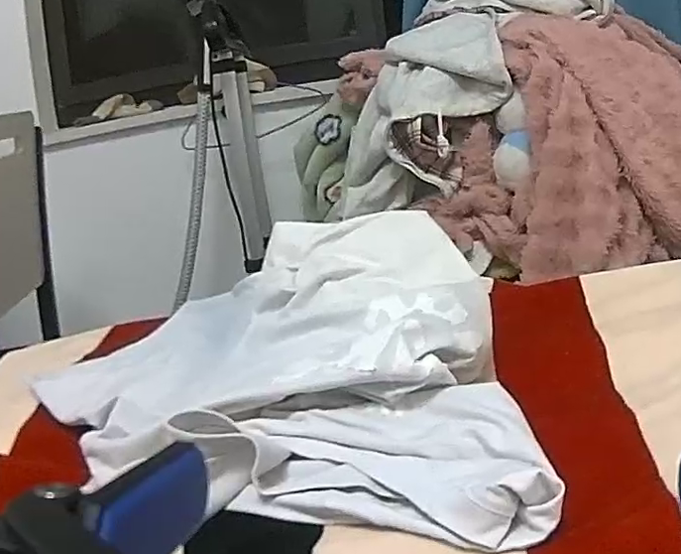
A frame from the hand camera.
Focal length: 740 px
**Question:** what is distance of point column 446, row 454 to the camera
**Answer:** 1.5 feet

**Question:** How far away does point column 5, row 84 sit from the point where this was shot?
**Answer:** 6.0 feet

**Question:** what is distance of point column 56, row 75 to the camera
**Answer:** 6.2 feet

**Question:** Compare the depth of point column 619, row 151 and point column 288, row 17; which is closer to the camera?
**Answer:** Point column 619, row 151

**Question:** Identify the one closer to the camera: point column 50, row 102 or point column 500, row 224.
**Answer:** Point column 500, row 224

